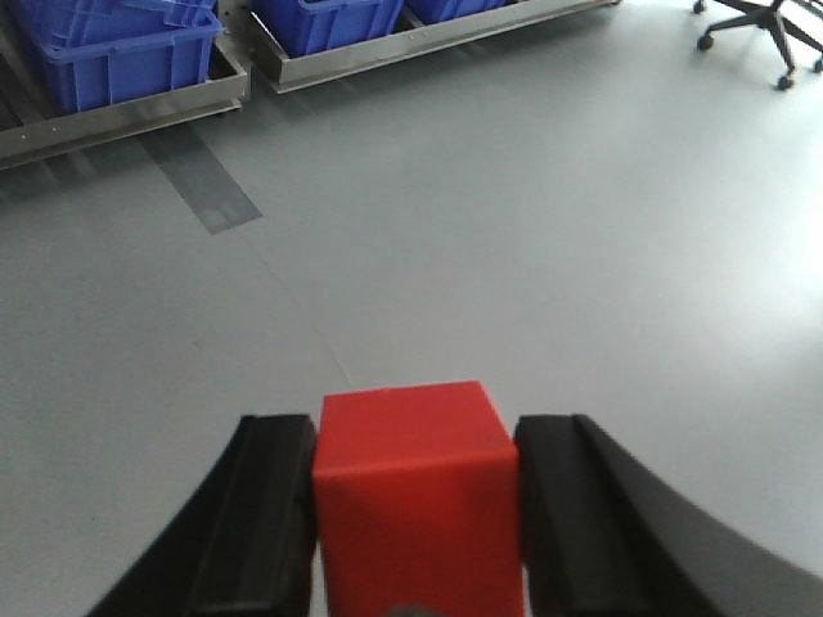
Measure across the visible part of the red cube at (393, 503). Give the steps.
Physical span ~ 3.5 cm
Edge pixels: (315, 507), (518, 497)
Span in the image = sqrt((518 - 315)**2 + (507 - 497)**2) = 203 px
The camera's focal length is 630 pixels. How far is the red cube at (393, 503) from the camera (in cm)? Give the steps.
Distance = focal length * physical span / span in the image = 630 * 3.5 / 203 = 10.9 cm
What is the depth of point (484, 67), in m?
2.22
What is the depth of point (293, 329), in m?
1.32
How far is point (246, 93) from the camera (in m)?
1.56
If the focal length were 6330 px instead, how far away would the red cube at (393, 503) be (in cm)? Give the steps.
Distance = focal length * physical span / span in the image = 6330 * 3.5 / 203 = 109.1 cm
